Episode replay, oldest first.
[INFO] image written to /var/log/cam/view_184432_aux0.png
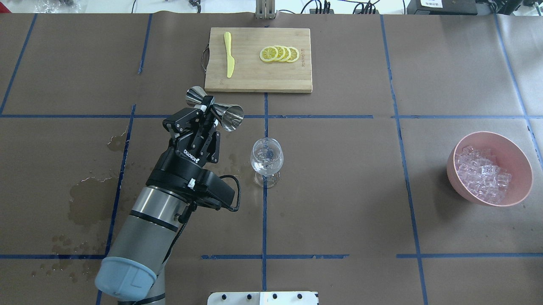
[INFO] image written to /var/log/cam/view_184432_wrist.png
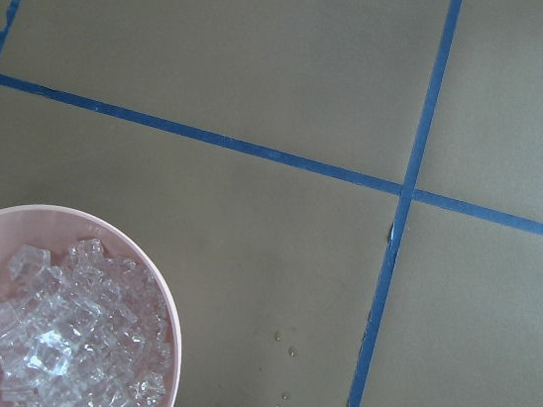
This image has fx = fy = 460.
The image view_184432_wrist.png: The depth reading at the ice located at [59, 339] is 34.1 centimetres.
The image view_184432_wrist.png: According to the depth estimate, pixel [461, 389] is 38.0 centimetres from the camera.
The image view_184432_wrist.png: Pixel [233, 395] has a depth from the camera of 38.4 centimetres.
